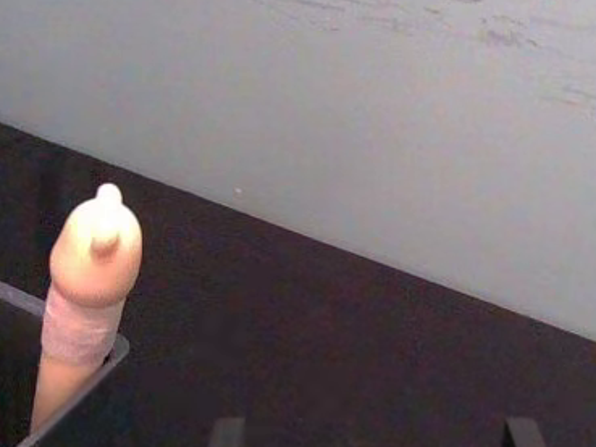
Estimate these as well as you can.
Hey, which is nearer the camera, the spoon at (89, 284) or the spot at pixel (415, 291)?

The spoon at (89, 284).

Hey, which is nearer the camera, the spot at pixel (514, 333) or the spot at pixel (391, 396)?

The spot at pixel (391, 396).

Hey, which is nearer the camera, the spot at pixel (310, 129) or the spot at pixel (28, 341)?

The spot at pixel (28, 341).

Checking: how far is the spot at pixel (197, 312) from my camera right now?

35.4 centimeters.

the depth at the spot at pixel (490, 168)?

38.2 centimeters.

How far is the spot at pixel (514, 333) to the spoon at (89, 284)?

31.2 centimeters.

